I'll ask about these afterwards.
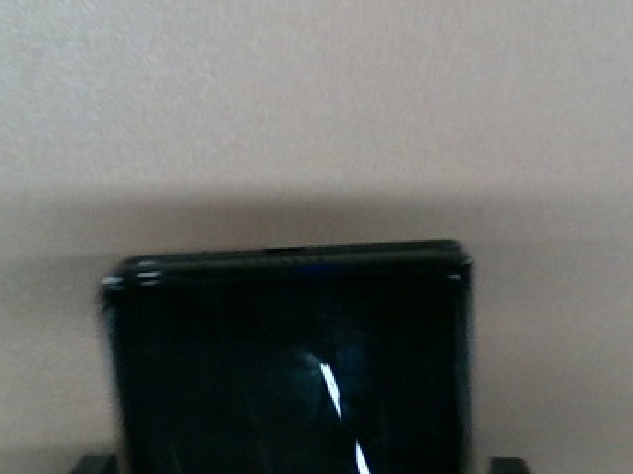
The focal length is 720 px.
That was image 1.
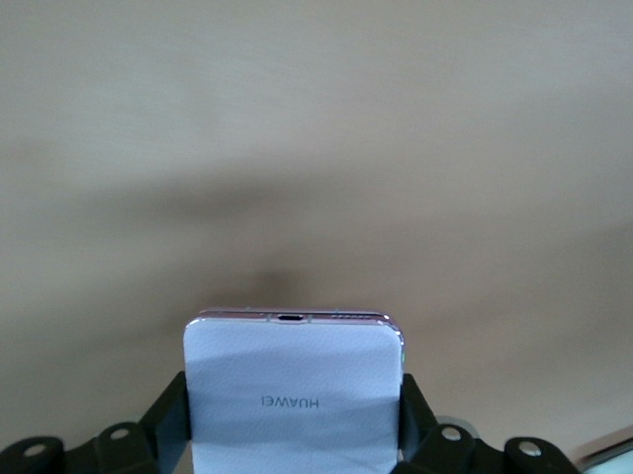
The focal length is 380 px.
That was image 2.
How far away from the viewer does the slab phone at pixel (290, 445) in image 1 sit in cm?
13.3 cm

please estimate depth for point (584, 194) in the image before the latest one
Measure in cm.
19.2 cm

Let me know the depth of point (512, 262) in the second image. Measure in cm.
30.2 cm

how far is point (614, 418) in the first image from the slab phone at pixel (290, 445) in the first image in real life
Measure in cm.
11.8 cm

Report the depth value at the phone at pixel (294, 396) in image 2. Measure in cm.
13.0 cm

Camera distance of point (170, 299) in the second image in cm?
24.3 cm

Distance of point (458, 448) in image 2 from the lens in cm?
10.1 cm

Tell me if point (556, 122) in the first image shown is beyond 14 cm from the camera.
Yes

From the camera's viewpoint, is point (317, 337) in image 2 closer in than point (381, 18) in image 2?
Yes

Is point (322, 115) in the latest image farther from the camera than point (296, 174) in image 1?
Yes

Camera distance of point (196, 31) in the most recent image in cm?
21.2 cm

